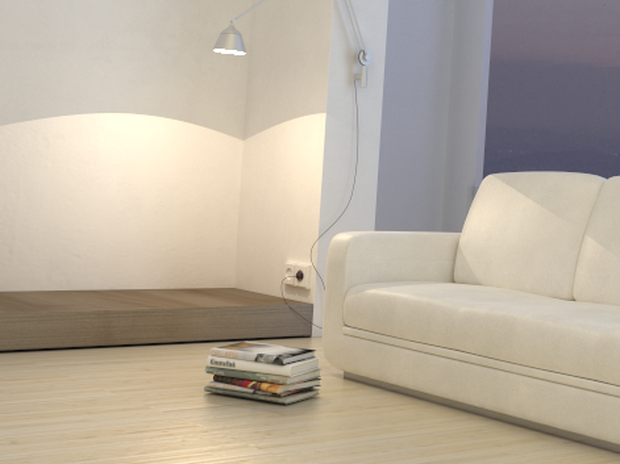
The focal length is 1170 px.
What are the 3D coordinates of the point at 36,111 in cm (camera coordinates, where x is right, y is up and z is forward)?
(-127, 57, 552)

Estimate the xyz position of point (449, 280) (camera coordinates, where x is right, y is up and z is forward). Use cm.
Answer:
(59, -20, 489)

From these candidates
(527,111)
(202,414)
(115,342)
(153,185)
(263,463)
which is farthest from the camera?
(527,111)

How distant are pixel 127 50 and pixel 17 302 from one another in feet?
4.61

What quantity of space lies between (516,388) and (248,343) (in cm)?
102

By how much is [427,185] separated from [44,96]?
372 centimetres

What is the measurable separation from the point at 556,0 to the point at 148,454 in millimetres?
9264

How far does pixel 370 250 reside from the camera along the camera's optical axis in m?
4.63

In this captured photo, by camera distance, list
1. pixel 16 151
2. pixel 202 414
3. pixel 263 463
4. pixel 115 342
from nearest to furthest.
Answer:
pixel 263 463 → pixel 202 414 → pixel 115 342 → pixel 16 151

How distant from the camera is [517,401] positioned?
3.82 m

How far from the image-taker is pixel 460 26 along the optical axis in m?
8.57

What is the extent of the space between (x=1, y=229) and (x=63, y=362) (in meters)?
1.08

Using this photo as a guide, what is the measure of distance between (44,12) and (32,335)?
5.22 ft

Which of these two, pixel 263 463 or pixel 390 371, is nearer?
pixel 263 463

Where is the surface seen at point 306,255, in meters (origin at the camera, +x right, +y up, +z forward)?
(-0.02, -0.11, 5.73)

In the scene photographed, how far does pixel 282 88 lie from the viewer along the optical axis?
593 centimetres

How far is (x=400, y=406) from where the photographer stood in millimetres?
4080

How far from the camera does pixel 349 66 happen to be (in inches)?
224

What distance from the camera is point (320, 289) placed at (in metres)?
5.69

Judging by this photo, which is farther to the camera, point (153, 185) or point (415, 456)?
point (153, 185)

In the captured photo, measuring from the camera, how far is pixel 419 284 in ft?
14.9

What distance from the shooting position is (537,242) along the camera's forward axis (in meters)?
4.52

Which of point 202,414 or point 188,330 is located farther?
point 188,330
